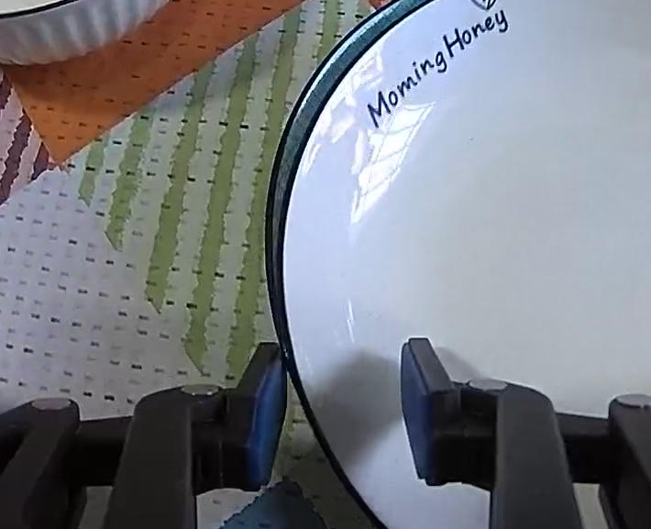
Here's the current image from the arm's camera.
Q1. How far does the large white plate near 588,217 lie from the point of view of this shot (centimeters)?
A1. 18.6 centimeters

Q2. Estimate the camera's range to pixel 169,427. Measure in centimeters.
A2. 9.1 centimeters

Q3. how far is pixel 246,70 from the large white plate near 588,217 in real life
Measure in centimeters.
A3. 12.1 centimeters

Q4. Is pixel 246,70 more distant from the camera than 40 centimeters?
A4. no

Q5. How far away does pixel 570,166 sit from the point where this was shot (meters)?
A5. 0.190 meters

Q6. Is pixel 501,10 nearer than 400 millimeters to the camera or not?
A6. yes

